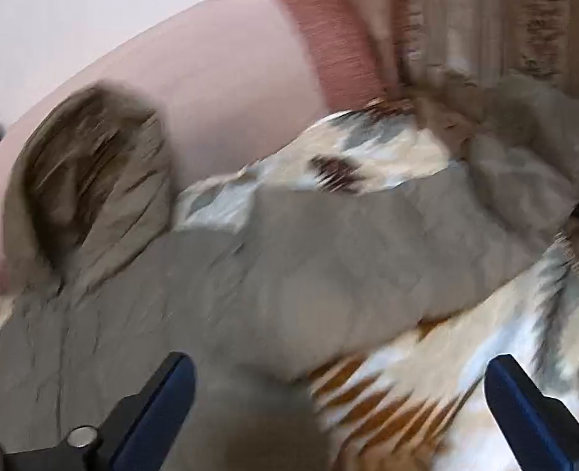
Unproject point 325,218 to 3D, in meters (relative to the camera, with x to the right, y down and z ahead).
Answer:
(0.030, -0.014, 0.325)

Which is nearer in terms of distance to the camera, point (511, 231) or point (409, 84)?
point (511, 231)

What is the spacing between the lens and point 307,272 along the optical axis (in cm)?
28.6

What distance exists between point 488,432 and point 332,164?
13.06 inches

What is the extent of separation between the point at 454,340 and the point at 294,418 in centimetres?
13.6

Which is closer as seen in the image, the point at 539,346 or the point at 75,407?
the point at 539,346

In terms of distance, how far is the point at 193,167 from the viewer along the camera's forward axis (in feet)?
1.72

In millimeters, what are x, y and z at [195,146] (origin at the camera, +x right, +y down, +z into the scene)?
(-130, -121, 505)

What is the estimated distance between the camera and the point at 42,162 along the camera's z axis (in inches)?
15.47

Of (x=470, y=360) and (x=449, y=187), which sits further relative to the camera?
(x=449, y=187)

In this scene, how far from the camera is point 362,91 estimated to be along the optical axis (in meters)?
0.50

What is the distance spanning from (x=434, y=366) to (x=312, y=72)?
1.286ft

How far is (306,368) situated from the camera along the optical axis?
0.28 metres

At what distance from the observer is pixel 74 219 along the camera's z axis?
47.0cm

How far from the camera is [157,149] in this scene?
1.406 ft

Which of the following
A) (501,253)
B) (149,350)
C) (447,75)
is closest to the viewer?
(501,253)

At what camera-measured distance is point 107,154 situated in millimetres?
440

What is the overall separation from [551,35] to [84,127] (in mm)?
491

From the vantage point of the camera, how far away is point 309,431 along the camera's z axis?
0.26m

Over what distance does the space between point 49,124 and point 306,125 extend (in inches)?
13.25

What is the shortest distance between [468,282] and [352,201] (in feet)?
0.42

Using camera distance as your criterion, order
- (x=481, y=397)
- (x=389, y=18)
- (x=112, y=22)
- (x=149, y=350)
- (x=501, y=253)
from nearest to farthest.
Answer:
(x=481, y=397) → (x=501, y=253) → (x=149, y=350) → (x=389, y=18) → (x=112, y=22)

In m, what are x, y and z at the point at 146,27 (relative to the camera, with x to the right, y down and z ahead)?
(-0.289, -0.399, 0.633)
